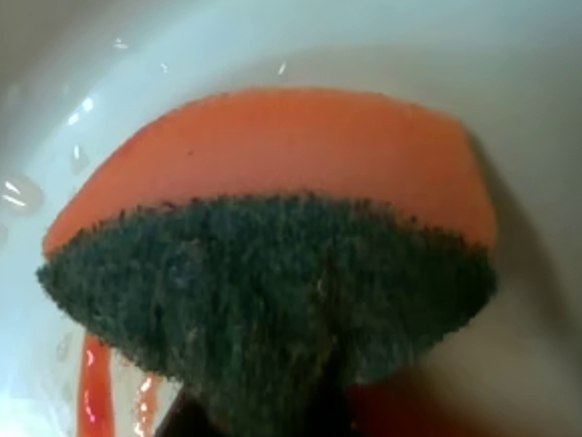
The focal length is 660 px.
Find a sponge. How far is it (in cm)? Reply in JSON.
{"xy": [262, 246], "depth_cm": 6.9}
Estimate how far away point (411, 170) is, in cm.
7.8
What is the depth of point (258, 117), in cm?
8.2
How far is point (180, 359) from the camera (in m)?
0.071
